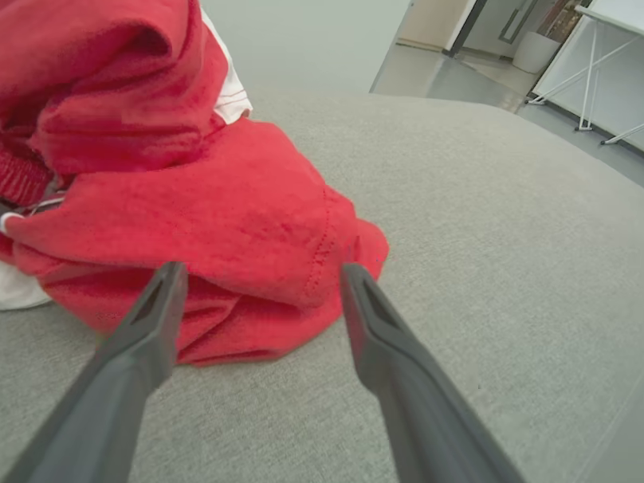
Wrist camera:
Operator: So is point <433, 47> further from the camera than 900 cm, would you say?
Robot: no
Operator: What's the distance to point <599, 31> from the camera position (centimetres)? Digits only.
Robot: 336.1
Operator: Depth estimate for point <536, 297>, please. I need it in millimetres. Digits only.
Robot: 343
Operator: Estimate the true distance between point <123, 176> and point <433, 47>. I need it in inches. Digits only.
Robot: 173.1
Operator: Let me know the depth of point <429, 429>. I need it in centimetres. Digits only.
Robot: 6.8
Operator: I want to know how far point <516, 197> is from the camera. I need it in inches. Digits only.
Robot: 19.7
